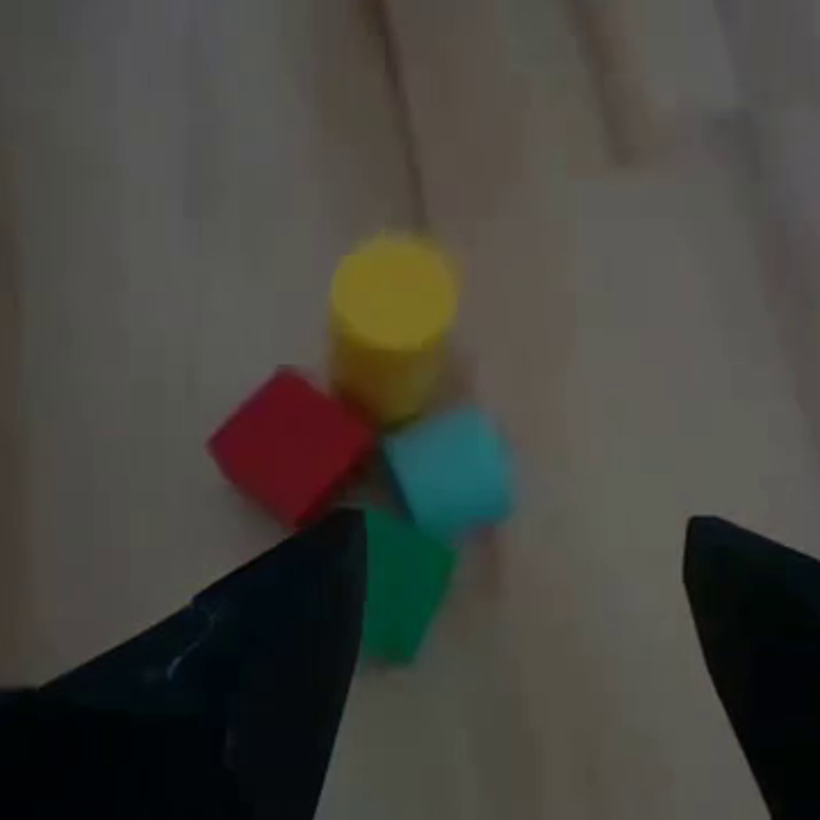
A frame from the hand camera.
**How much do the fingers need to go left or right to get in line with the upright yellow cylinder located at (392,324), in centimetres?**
2.7cm left, roughly.

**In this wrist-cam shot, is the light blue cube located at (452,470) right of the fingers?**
no

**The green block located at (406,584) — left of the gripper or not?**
yes

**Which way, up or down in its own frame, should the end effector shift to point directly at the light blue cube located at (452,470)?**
To aim directly at the light blue cube located at (452,470), the end effector must shift, in its own frame, down.

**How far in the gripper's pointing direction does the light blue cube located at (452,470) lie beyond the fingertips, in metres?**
0.088m in the pointing direction.

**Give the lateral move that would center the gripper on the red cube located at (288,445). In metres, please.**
It comes to 0.055m left.

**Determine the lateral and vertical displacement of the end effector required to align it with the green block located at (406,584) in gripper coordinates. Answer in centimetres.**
To center the green block located at (406,584) on the tool axis, the gripper moves 2.5cm left and 4.8cm down.

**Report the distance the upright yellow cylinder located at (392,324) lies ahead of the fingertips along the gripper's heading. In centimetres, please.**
The upright yellow cylinder located at (392,324) is 6.7cm ahead.

